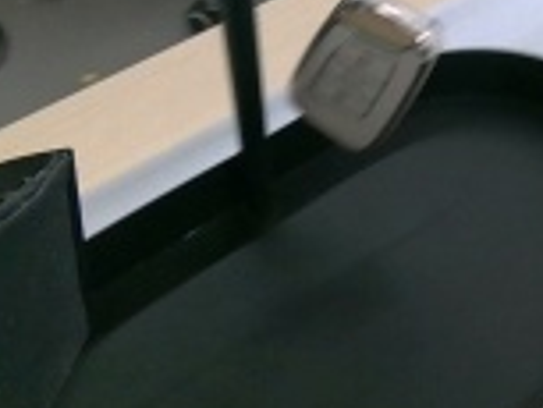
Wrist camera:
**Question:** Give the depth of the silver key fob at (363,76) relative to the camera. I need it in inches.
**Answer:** Close to 10.1 in.

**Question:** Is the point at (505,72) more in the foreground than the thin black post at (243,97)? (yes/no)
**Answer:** No.

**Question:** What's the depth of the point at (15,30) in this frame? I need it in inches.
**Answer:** The depth is 57.9 in.

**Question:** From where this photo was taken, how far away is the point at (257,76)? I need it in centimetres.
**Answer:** It's 27.4 cm away.

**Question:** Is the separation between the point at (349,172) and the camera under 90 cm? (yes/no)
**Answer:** Yes.

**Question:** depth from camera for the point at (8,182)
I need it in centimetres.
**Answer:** 8.8 cm, roughly.

